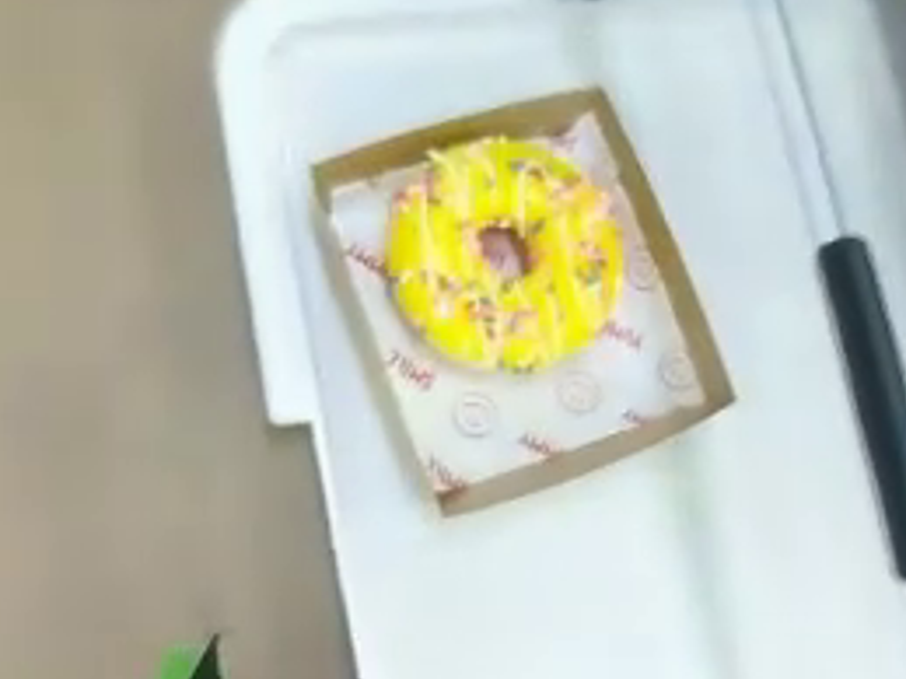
A gripper closing on the yellow donut at column 501, row 243 needs an opening of about 9 centimeters.
The real-world width of the donut box at column 487, row 435 is close to 13 centimeters.
